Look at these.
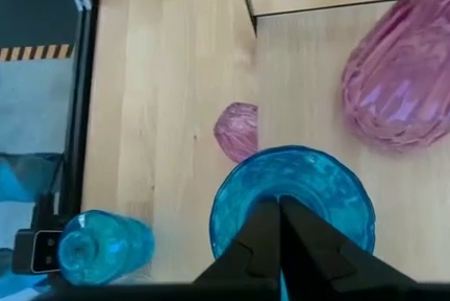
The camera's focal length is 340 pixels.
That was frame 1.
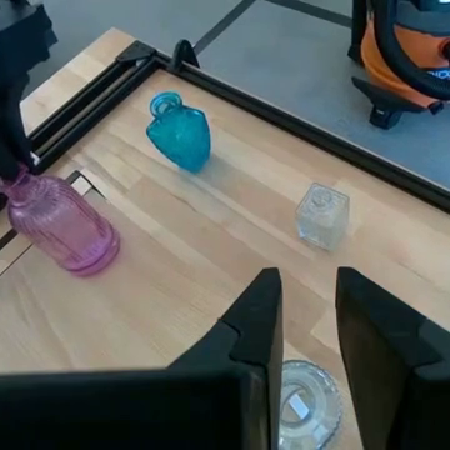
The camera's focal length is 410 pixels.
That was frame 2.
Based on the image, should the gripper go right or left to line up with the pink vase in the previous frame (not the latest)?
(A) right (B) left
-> (A)
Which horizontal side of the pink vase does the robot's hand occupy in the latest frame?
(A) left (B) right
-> (B)
